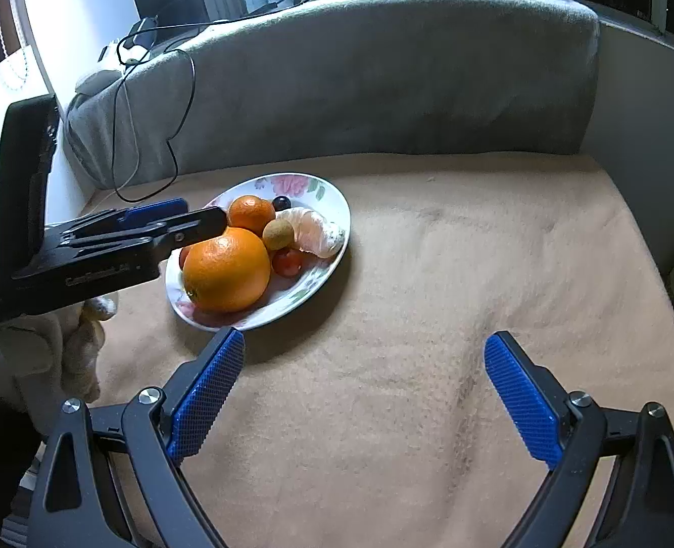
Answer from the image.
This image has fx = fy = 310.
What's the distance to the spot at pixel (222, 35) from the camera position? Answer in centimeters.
~25.3 centimeters
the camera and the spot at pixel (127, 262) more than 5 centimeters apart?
Yes
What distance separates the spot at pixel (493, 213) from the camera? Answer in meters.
~0.249 meters
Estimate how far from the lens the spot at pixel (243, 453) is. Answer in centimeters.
~17.5 centimeters
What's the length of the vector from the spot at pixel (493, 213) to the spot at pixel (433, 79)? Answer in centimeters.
~14.8 centimeters
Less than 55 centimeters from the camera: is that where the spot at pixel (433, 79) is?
Yes
